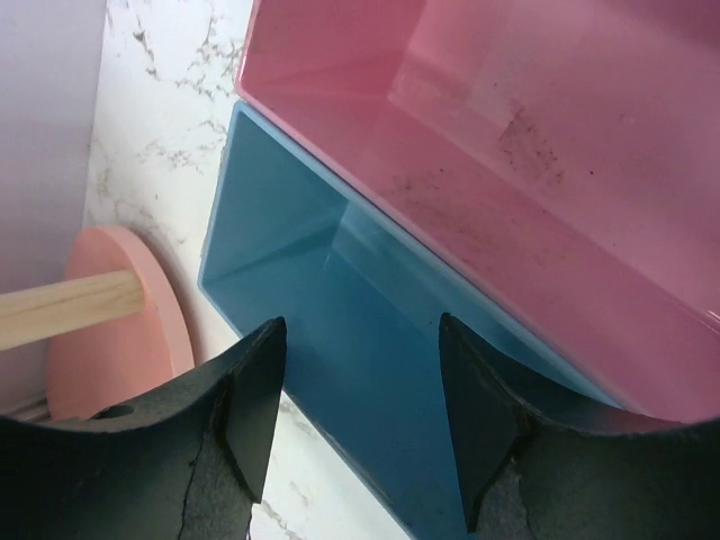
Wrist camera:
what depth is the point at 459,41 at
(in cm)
about 15.3 cm
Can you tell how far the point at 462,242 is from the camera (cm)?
about 11.0 cm
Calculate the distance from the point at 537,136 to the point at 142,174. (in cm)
about 28.3 cm
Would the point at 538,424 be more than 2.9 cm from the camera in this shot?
yes
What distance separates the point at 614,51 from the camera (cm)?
about 12.6 cm
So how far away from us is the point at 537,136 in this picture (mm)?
about 144 mm
